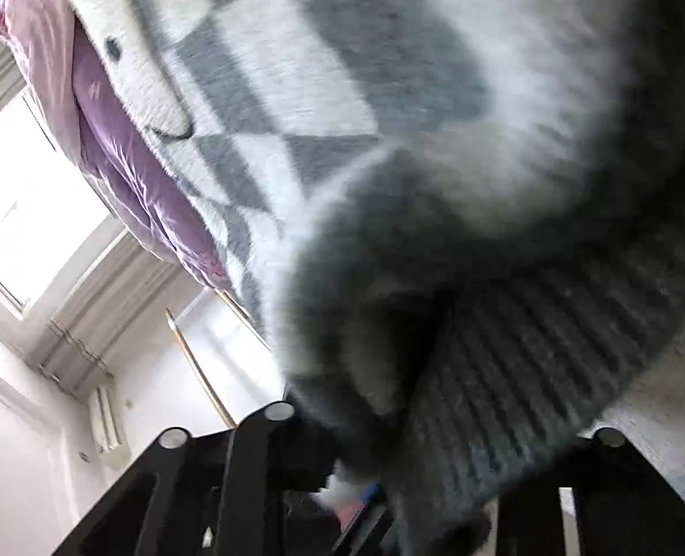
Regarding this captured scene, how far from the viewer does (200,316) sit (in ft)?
9.587

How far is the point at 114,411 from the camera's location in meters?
2.550

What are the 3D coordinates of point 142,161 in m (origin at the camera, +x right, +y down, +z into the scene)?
(-0.364, -0.197, 0.538)

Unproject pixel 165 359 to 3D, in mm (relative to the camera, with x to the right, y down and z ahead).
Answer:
(-1575, 722, 2804)

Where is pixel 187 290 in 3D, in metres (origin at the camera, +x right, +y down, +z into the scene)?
(-1.331, 0.115, 2.849)

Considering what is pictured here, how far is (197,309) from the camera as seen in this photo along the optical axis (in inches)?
114.16

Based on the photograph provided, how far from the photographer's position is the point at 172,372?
9.388ft

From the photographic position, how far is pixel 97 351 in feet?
7.907

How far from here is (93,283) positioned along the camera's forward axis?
7.690ft

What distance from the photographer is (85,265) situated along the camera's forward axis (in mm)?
2327

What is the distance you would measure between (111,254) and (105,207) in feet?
1.213

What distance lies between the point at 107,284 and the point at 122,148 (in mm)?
2440

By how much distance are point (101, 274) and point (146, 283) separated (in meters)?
0.402

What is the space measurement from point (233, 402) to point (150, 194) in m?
2.164

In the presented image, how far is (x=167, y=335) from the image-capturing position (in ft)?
9.171

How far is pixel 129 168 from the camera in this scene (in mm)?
553
